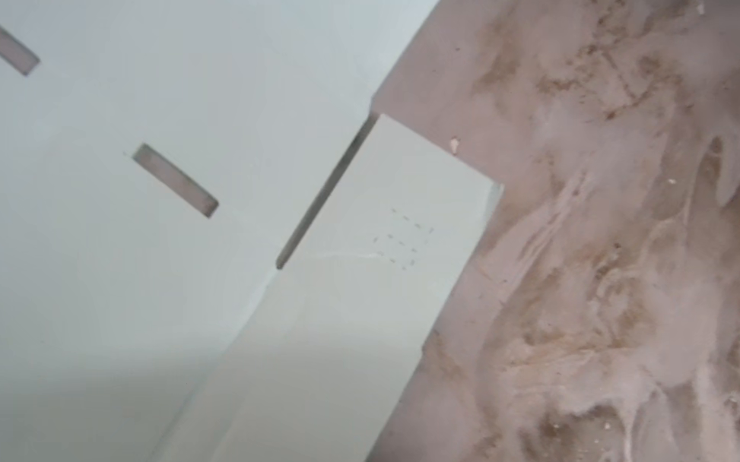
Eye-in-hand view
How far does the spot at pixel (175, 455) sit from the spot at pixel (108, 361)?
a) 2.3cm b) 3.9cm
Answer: a) 2.3cm
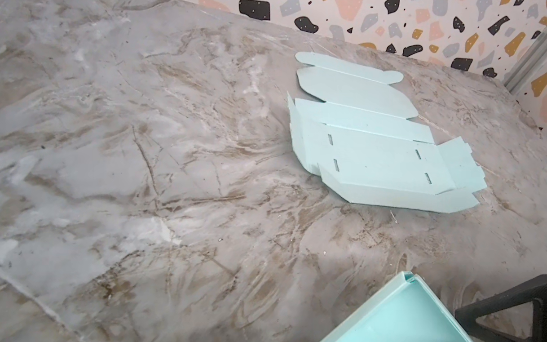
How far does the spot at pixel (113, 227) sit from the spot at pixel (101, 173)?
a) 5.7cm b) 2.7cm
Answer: a) 5.7cm
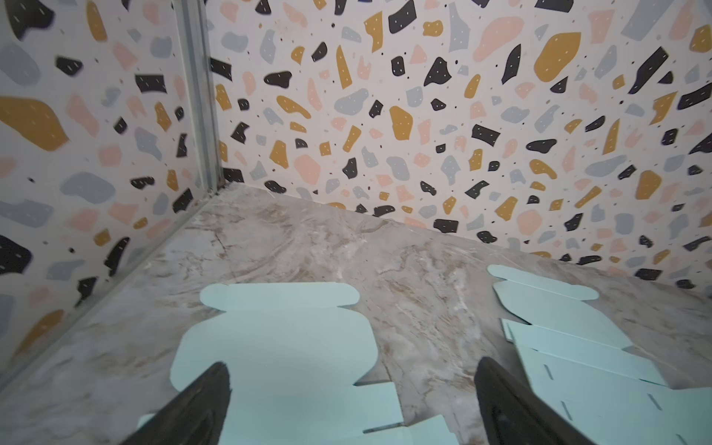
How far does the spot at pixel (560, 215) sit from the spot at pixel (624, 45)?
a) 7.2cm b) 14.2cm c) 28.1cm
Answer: c) 28.1cm
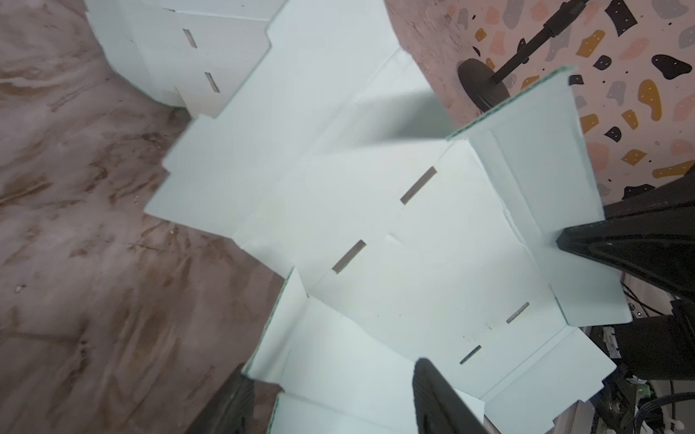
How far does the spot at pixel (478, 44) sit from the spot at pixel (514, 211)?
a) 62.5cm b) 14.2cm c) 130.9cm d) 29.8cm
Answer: a) 62.5cm
